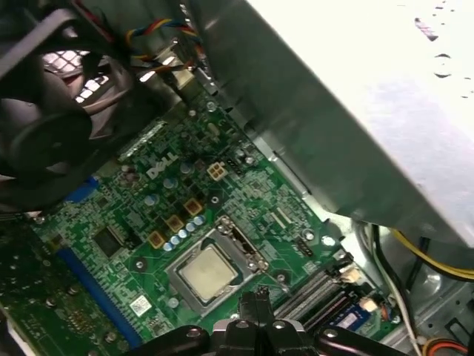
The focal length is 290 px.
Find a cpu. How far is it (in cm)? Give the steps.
Pixel: (208, 273)
Edges: (191, 288), (224, 260)
Span in pixels = √((224 − 191)² + (288 − 260)²) = 43 px
Physical span ≈ 3.2 cm
Depth = focal length × physical span ÷ span in pixels = 290 × 3.2 ÷ 43 = 21.6 cm
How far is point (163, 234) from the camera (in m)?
0.22
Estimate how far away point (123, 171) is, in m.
0.22
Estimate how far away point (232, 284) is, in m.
0.21
